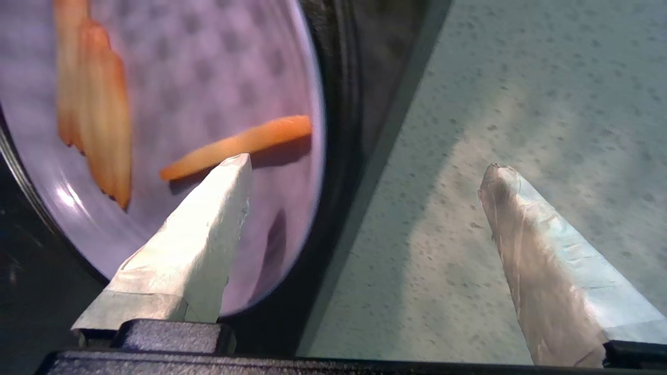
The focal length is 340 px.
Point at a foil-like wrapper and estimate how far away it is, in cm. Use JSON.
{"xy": [582, 308], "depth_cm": 7.3}
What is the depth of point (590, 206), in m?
0.150
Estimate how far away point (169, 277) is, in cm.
7.5
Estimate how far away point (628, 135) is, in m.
0.138
